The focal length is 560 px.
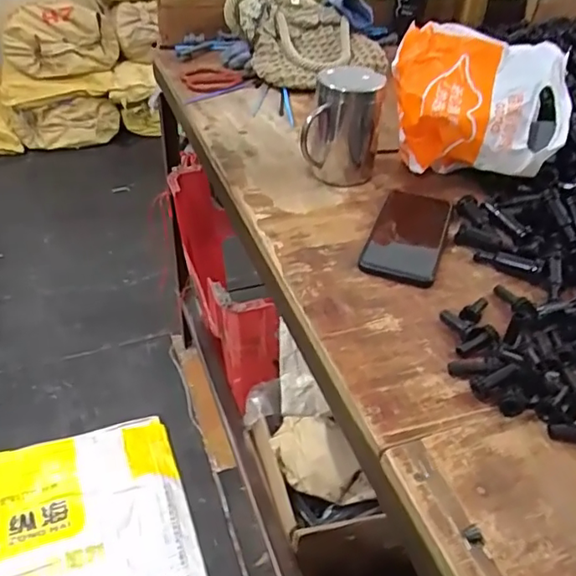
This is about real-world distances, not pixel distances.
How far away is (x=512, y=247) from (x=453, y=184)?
5.81 inches

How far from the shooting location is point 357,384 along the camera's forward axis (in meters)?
0.435

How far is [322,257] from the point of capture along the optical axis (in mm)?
562

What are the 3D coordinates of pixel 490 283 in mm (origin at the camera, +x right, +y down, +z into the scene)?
(194, -4, 537)

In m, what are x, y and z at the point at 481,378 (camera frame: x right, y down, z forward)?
(0.151, 0.070, 0.435)

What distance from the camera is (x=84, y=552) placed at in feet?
3.345

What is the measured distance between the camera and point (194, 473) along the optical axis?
3.890 feet

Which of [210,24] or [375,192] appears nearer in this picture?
[375,192]

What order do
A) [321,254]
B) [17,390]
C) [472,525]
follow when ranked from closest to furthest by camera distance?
1. [472,525]
2. [321,254]
3. [17,390]

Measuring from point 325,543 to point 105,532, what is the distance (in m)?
0.437

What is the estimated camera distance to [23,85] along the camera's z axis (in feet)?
6.454

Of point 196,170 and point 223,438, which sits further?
point 223,438

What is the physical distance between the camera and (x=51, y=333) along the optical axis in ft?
4.836

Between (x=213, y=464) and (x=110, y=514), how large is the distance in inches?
8.99

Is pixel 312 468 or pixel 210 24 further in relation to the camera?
pixel 210 24

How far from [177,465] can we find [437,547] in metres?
0.930

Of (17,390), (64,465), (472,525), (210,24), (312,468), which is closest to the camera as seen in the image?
(472,525)

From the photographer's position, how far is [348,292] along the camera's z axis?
0.519m

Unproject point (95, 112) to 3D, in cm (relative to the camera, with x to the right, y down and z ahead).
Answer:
(-71.0, -64.8, 206.9)

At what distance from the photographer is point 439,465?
0.387 meters

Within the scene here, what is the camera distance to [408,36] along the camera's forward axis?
633 mm

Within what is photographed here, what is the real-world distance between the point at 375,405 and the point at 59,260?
1573mm

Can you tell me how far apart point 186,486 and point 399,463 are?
878mm
